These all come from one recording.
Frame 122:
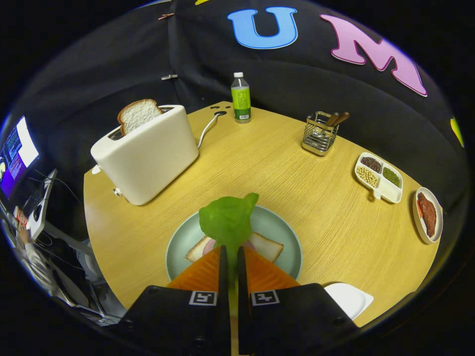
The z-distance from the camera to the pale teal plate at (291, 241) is 214 mm.
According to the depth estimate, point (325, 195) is 299 mm from the camera.
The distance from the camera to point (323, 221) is 258 mm.
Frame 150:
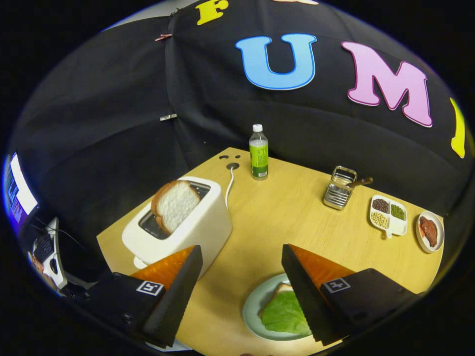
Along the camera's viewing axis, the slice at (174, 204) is 246 mm out.
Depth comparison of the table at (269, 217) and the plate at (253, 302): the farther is the table.
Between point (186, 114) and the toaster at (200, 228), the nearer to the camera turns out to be the toaster at (200, 228).
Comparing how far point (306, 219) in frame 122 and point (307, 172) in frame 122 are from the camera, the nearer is point (306, 219) in frame 122.
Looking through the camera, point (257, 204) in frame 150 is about 480 mm away.
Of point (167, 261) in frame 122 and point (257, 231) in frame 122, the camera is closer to point (167, 261) in frame 122.
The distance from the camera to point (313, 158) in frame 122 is 389 mm.
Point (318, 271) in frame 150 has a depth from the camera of 81 mm.
